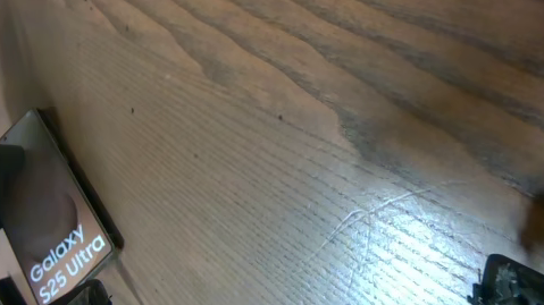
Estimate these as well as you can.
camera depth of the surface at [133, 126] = 230 millimetres.
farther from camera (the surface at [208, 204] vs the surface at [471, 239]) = The surface at [208, 204].
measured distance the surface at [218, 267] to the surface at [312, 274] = 62 millimetres.
